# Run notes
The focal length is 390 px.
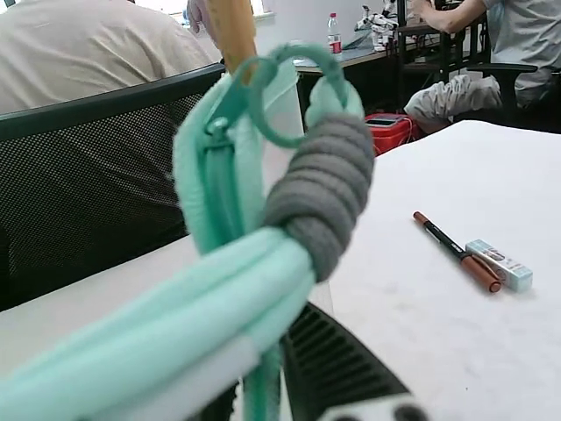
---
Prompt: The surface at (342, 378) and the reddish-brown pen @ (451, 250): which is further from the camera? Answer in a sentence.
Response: Measured from the camera, the farther of the surface at (342, 378) and the reddish-brown pen @ (451, 250) is the reddish-brown pen @ (451, 250).

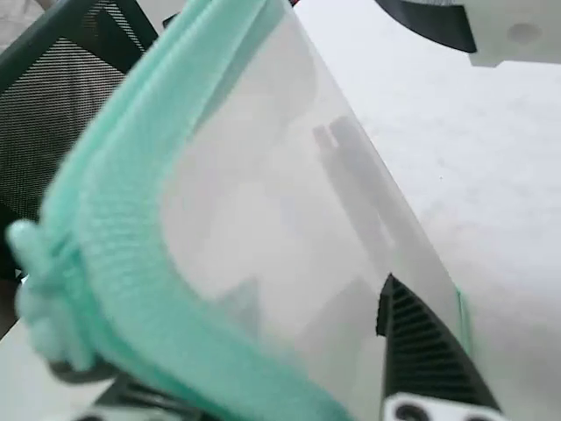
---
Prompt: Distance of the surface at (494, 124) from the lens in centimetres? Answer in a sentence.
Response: Judging by eye, the surface at (494, 124) is 27.9 centimeters from the camera.

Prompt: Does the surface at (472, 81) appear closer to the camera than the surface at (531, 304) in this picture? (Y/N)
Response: N

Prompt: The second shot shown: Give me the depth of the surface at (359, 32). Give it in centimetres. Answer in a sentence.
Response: The camera is separated from the surface at (359, 32) by 40.5 centimeters.

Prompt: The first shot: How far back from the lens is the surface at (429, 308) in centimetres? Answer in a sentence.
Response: The range from the camera to the surface at (429, 308) is 27.5 centimeters.

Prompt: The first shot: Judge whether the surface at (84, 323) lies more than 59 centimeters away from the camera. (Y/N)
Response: N

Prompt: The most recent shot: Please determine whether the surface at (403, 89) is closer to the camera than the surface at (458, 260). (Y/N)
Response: N

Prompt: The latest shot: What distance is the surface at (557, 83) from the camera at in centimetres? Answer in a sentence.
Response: Along the camera's viewing axis, the surface at (557, 83) is 27.1 centimeters out.

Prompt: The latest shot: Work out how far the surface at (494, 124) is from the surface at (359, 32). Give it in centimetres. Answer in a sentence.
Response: The surface at (494, 124) and the surface at (359, 32) sit about 18.9 centimeters from each other.

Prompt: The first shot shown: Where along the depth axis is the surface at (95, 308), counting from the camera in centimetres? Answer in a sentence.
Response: The surface at (95, 308) is at a depth of 36.5 centimeters.

